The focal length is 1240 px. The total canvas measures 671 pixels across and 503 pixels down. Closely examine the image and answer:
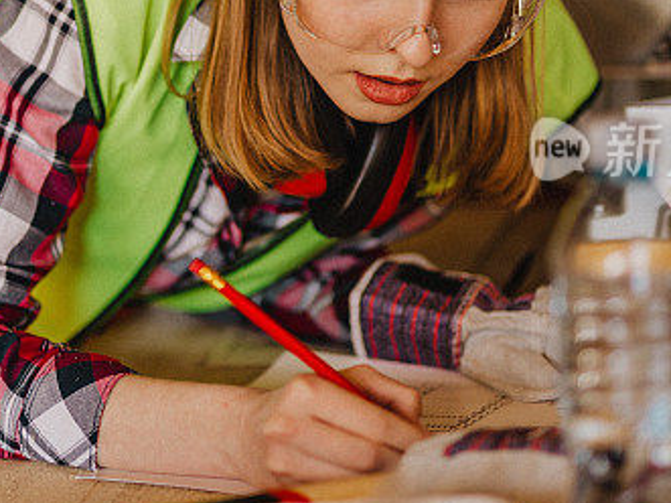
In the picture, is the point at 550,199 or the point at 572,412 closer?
the point at 572,412

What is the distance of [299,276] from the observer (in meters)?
1.48

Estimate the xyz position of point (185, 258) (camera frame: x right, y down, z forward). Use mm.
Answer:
(-163, 8, 1348)

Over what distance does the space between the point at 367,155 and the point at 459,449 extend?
1.50 feet

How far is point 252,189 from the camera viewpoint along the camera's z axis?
4.19 feet

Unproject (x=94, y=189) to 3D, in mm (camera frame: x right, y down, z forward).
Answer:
(-238, -60, 1215)

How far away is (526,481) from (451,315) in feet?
1.46

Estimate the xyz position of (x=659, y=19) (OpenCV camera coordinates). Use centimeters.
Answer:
(44, -32, 175)

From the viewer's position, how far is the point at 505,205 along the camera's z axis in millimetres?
1478

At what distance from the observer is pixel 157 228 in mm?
1254

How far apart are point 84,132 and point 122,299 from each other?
0.80 feet

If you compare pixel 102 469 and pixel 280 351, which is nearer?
pixel 102 469

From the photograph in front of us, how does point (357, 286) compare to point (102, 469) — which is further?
point (357, 286)

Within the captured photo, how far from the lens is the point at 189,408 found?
3.08 feet

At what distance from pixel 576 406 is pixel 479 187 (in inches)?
27.7

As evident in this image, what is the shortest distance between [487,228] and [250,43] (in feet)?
2.53

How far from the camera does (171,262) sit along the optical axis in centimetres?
136

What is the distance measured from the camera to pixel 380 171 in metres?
1.27

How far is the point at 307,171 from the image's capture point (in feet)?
4.00

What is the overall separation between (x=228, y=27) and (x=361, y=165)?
0.69 ft

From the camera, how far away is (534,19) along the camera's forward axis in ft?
3.91

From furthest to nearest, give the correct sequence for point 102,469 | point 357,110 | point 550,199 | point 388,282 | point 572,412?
point 550,199
point 388,282
point 357,110
point 102,469
point 572,412

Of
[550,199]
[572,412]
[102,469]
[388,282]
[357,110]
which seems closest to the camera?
[572,412]
